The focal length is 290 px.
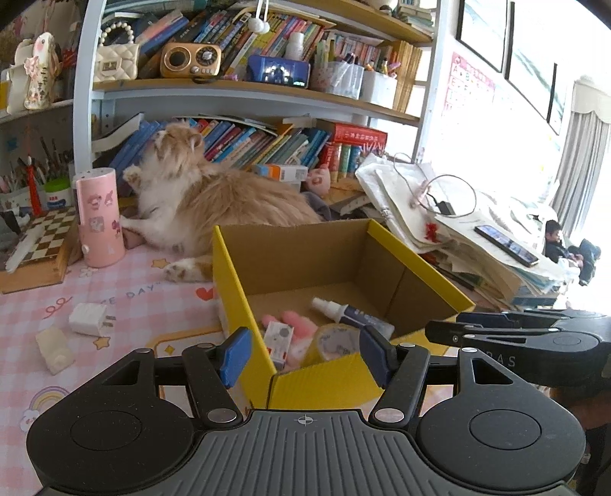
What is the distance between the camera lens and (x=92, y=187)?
0.344m

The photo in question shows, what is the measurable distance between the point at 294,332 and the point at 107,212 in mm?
359

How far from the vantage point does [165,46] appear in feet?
1.364

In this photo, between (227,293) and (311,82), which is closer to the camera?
(227,293)

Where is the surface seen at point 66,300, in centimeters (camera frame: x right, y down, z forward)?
(-37.2, 5.8, 32.1)

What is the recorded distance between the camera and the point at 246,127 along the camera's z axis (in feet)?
2.155

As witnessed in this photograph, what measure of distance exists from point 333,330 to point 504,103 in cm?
193.9

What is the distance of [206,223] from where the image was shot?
0.458 metres

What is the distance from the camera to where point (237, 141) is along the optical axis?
2.173ft

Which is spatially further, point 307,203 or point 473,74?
point 473,74

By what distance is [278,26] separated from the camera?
53.5 cm

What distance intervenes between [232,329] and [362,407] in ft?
0.526

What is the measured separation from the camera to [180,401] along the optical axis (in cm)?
24.6

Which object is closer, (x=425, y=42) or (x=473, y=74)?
(x=425, y=42)

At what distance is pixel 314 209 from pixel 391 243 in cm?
36.7

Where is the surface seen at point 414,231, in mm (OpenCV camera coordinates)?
(242, -70, 608)

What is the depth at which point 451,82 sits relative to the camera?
3.537 feet

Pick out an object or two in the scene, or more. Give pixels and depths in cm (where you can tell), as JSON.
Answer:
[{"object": "chessboard", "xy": [46, 239]}, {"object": "white charger plug", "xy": [89, 318], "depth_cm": 27.9}, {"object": "white eraser-like block", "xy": [55, 349]}]
